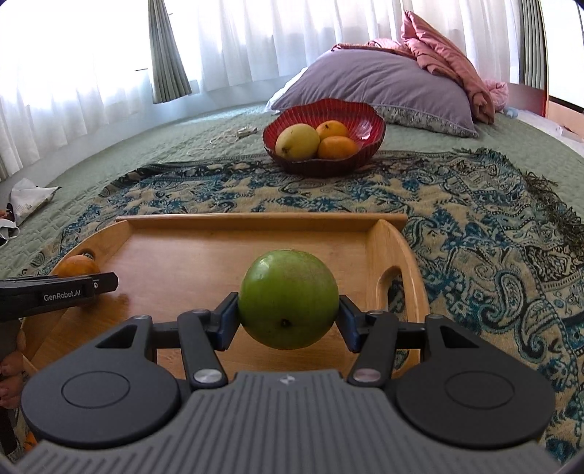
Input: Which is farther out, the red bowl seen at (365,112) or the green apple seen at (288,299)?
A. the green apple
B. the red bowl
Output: B
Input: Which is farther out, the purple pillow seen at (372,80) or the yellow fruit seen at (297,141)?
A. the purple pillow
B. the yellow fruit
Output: A
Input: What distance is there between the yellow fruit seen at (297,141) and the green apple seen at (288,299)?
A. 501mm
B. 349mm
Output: B
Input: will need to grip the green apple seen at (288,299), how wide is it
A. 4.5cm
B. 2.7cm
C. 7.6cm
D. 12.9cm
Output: A
